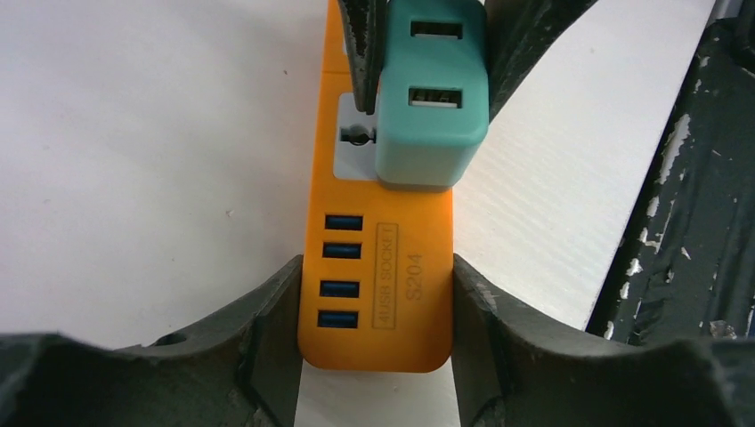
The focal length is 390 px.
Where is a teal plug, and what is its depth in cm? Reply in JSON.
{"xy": [434, 117], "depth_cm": 8.9}
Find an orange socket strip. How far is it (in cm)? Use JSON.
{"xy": [376, 309], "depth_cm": 11.6}
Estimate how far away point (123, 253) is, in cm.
14.5
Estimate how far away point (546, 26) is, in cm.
7.3
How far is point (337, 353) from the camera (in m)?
0.113
